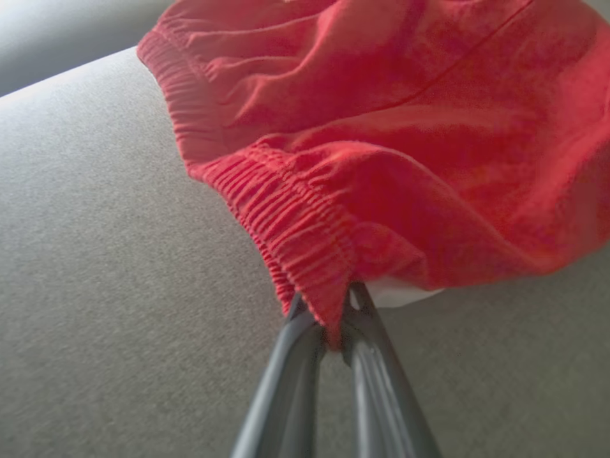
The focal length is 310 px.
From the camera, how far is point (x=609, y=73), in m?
0.141 m.

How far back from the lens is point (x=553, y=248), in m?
0.119 m.

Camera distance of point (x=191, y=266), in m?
0.124 m.

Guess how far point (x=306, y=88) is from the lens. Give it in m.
0.159 m.

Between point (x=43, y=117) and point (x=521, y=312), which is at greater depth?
Point (x=43, y=117).

